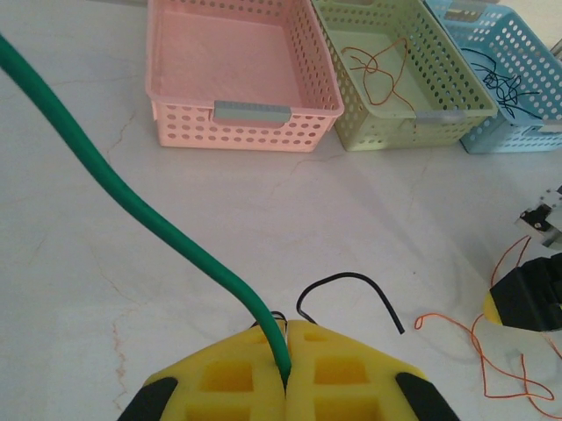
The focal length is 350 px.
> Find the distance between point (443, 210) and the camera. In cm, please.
45.8
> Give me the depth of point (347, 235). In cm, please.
40.1
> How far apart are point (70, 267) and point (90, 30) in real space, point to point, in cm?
34.2
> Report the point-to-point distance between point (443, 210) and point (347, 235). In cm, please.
15.3
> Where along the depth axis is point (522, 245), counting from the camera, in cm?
46.1
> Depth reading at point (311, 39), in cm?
46.6
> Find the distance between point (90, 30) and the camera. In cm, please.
46.6
